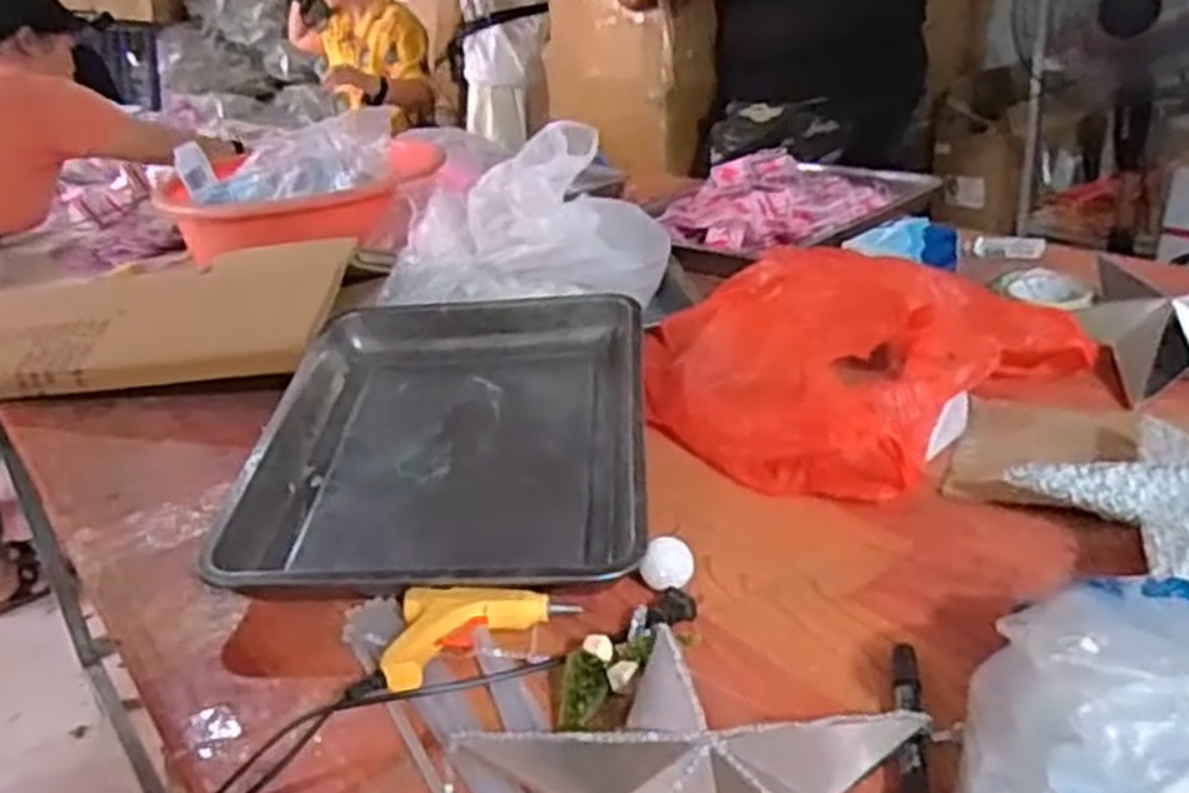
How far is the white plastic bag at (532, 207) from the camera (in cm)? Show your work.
Edges: (399, 251), (671, 255)
Real size: about 31.3 cm
Apparent size = sqrt((671 - 399)^2 + (255 - 251)^2) = 272 px
Focal length: about 1000 px
Depth = focal length * real size / apparent size = 1000 * 31.3 / 272 = 115.1 cm
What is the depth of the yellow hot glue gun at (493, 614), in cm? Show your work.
Edges: (391, 692), (574, 607)
Real size: about 13.9 cm
Apparent size = sqrt((574 - 391)^2 + (692 - 607)^2) = 202 px
Depth = focal length * real size / apparent size = 1000 * 13.9 / 202 = 68.8 cm
